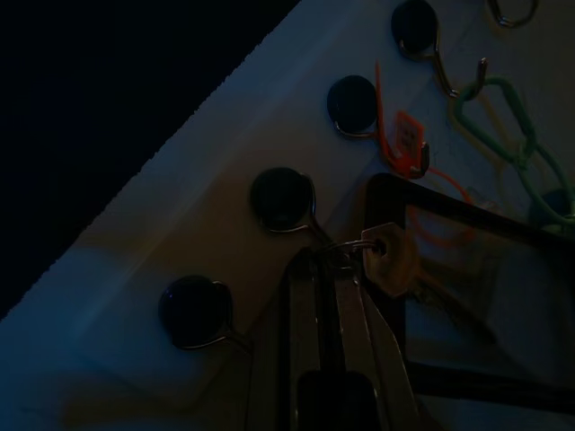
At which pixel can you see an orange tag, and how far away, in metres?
[404,144], 0.133 metres

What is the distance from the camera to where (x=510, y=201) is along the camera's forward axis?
0.155 meters

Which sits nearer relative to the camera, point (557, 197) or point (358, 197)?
point (358, 197)

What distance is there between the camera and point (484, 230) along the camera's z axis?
13.5 cm

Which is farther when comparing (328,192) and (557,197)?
(557,197)

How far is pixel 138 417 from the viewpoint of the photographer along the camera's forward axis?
0.091m

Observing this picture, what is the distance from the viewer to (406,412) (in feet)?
0.205

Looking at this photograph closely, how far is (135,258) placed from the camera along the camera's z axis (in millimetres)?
99

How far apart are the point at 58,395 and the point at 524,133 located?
18.7cm

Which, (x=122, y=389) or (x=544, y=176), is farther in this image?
(x=544, y=176)

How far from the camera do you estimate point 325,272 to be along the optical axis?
0.284 ft

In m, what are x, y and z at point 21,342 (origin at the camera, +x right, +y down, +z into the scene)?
(-0.066, 0.032, 0.088)

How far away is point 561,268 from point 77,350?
7.12 inches

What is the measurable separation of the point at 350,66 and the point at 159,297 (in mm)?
99

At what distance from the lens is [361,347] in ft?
0.228

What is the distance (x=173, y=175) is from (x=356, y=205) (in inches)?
2.24

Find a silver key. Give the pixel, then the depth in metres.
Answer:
(388, 261), 0.108 metres

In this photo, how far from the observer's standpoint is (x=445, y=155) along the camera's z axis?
14.1 cm

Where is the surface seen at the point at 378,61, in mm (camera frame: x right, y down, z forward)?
(33, -55, 131)
